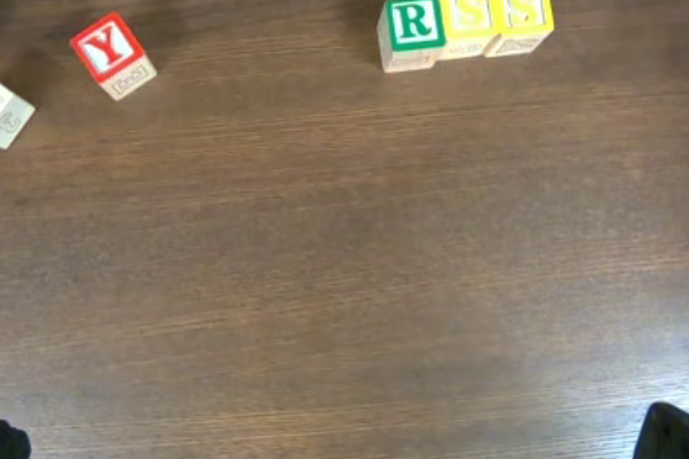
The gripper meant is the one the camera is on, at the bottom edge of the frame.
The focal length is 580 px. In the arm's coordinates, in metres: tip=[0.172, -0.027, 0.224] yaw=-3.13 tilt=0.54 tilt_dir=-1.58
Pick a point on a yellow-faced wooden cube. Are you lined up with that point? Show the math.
Yellow-faced wooden cube: at (522, 2)
Where the gripper would land: (306, 338)
Error right in the image ~ 0.115 m
Error up in the image ~ 0.187 m
Image right, in the arm's axes = (cos(yaw), sin(yaw)) = (cos(-3.13), sin(-3.13)) = (-1.000, -0.012)
Image up, in the arm's axes = (-sin(yaw), cos(yaw)) = (0.012, -1.000)
Move = error right * image right + error up * image up = 0.115 * (-1.000, -0.012) + 0.187 * (0.012, -1.000) = (-0.113, -0.188) m
New position = tip + move = (0.172, -0.027) + (-0.113, -0.188) = (0.059, -0.215) m
Length of the move = sqrt((-0.113)**2 + (-0.188)**2) = 0.219 m
Lined up (within 0.02 m)? 0.219 >= 0.02, so no
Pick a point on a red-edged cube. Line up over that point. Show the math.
Red-edged cube: at (109, 50)
Where the gripper would land: (306, 338)
Error right in the image ~ -0.108 m
Error up in the image ~ 0.153 m
Image right, in the arm's axes = (cos(yaw), sin(yaw)) = (cos(-3.13), sin(-3.13)) = (-1.000, -0.012)
Image up, in the arm's axes = (-sin(yaw), cos(yaw)) = (0.012, -1.000)
Move = error right * image right + error up * image up = -0.108 * (-1.000, -0.012) + 0.153 * (0.012, -1.000) = (0.110, -0.152) m
New position = tip + move = (0.172, -0.027) + (0.110, -0.152) = (0.282, -0.179) m
Length of the move = sqrt(0.110**2 + (-0.152)**2) = 0.188 m
Lined up to begin with (within 0.02 m)? 0.188 >= 0.02, so no
